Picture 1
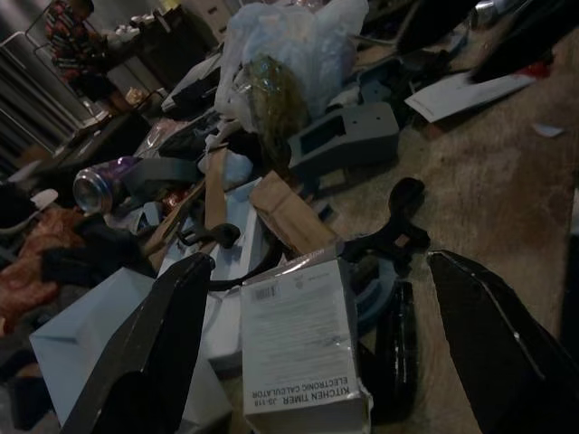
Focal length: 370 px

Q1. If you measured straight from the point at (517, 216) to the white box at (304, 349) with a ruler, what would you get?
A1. Measured point to point, the point at (517, 216) and the white box at (304, 349) are 15.3cm apart.

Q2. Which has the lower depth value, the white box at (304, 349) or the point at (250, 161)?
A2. Of the white box at (304, 349) and the point at (250, 161), the camera is closer to the white box at (304, 349).

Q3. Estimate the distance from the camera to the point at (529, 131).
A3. From where the picture was taken, the point at (529, 131) is about 26.6cm away.

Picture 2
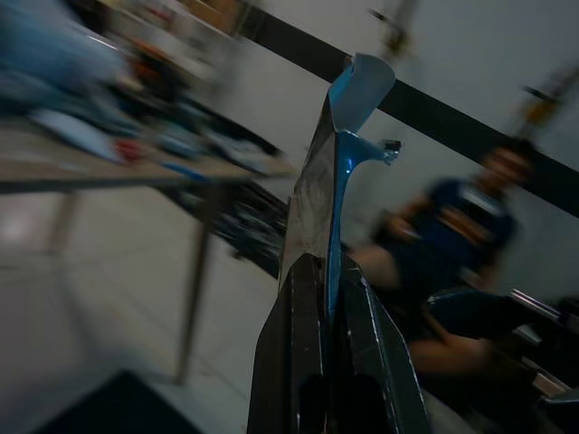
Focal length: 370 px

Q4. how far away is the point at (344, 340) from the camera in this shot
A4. The camera's distance to the point at (344, 340) comes out to 7.0cm.

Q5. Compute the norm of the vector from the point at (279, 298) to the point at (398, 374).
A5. The direct distance between the point at (279, 298) and the point at (398, 374) works out to 2.8cm.

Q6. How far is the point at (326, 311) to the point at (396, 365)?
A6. In the real scene, the point at (326, 311) and the point at (396, 365) are separated by 1.7cm, point to point.

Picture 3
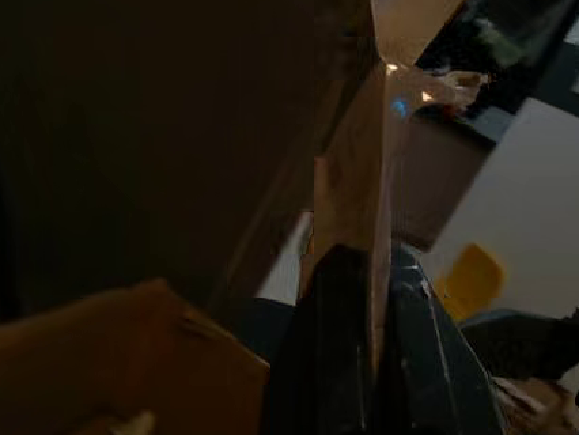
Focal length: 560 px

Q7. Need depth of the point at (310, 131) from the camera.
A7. The picture puts the point at (310, 131) at a depth of 66.9cm.

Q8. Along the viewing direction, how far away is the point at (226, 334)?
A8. The point at (226, 334) has a depth from the camera of 55.7cm.

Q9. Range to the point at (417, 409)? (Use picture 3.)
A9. Measured from the camera, the point at (417, 409) is 6.6cm away.

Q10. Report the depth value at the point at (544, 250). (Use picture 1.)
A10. The point at (544, 250) sits 20.4cm from the camera.

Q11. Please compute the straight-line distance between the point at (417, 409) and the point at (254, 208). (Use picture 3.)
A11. distance from the point at (417, 409) to the point at (254, 208) is roughly 63.7cm

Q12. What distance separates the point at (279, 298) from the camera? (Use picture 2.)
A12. The point at (279, 298) appears at a camera distance of 8.1cm.

